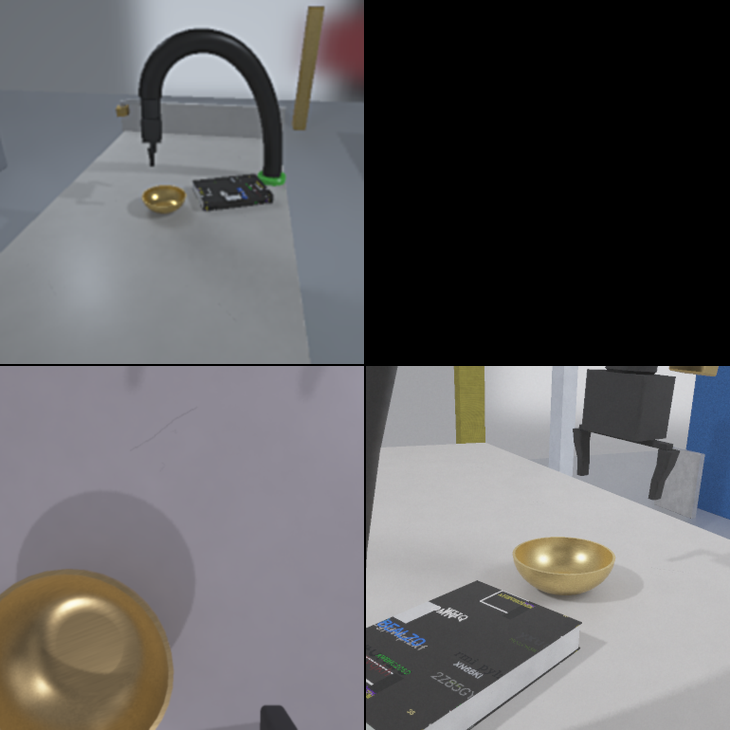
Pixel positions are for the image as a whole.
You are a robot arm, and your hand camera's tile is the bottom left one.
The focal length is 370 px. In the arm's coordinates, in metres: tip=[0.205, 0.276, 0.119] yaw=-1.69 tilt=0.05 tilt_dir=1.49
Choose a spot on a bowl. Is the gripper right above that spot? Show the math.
Bowl: at (71, 656)
Where the gripper would land: (153, 621)
Offset right in the picture ≈ -0.062 m
Offset up in the picture ≈ -0.037 m
Picture right, in the arm's axes = (cos(yaw), sin(yaw)) = (cos(-1.69), sin(-1.69)) = (-0.119, -0.993)
Picture up, in the arm's axes = (-sin(yaw), cos(yaw)) = (0.993, -0.119)
Move = offset right × picture right + offset up × picture up = -0.062 × (-0.119, -0.993) + (-0.037) × (0.993, -0.119) = (-0.029, 0.066) m
Target = tip + move = (0.205, 0.276) + (-0.029, 0.066) = (0.176, 0.342) m
Length of the move = √((-0.029)² + 0.066²) = 0.072 m
Lined up (within 0.02 m)? 0.072 ≥ 0.02, so no
